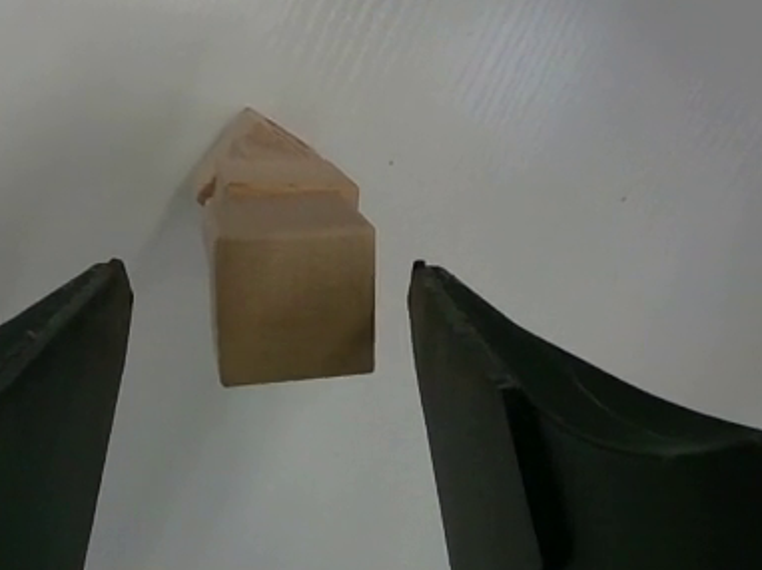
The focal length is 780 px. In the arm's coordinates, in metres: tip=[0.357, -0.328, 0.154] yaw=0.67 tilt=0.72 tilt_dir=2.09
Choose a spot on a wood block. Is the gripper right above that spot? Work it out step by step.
Wood block: at (290, 258)
Where the gripper would land: (265, 281)
Offset right in the image ≈ 0.003 m
Offset up in the image ≈ 0.008 m
Image right, in the arm's axes = (cos(yaw), sin(yaw)) = (cos(0.67), sin(0.67)) = (0.784, 0.621)
Image up, in the arm's axes = (-sin(yaw), cos(yaw)) = (-0.621, 0.784)
Move = offset right · image right + offset up · image up = 0.003 · (0.784, 0.621) + 0.008 · (-0.621, 0.784) = (-0.003, 0.008) m
Goal = tip + move = (0.357, -0.328) + (-0.003, 0.008) = (0.354, -0.320) m
Length of the move = √((-0.003)² + 0.008²) = 0.009 m
Lined up (within 0.02 m)? 0.009 < 0.02, so yes
